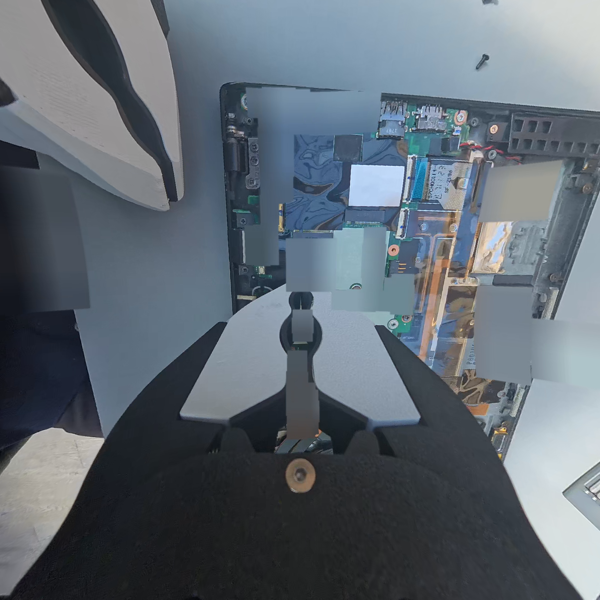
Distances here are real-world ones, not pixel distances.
Measure the straight-line distance from point (121, 311) to point (170, 24).

14.8 cm

Measure the straight-line distance from point (452, 0) to point (232, 225).

15.2 cm

Measure the straight-line distance from point (585, 205) to point (340, 340).

18.4 cm

What depth does the camera see point (153, 335) at?

16.1 cm

